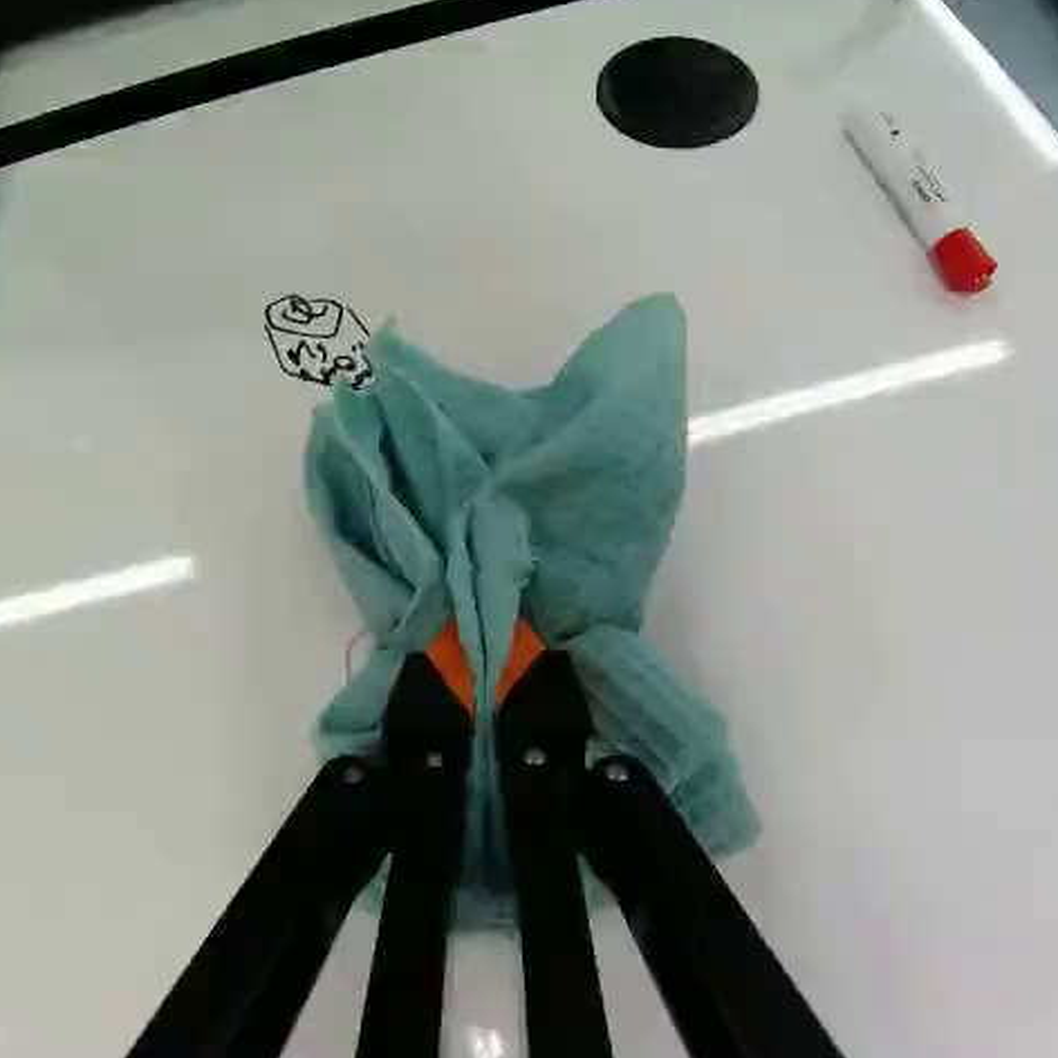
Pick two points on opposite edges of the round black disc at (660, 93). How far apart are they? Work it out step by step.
Actual span ≈ 9.0 cm
Opposite edges: (597, 93), (758, 93)
Span in pixels = 758 − 597 = 161 px
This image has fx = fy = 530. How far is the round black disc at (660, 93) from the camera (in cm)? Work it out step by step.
Depth = focal length × actual span / span in pixels = 530 × 9.0 / 161 = 29.6 cm
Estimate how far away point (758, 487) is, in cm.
23.2
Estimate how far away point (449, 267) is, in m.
0.28
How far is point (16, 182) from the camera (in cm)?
31.4
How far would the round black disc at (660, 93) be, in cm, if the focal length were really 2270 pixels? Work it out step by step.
Depth = focal length × actual span / span in pixels = 2270 × 9.0 / 161 = 126.9 cm
